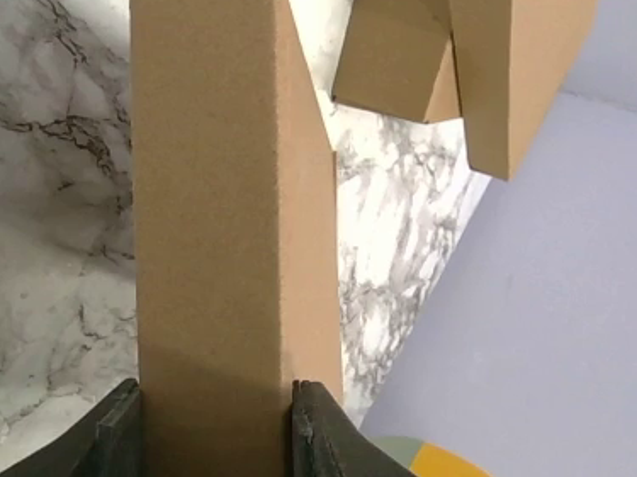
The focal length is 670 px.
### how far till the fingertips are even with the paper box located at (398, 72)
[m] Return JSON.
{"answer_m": 0.256}

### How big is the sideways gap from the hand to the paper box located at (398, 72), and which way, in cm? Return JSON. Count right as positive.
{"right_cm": 9.2}

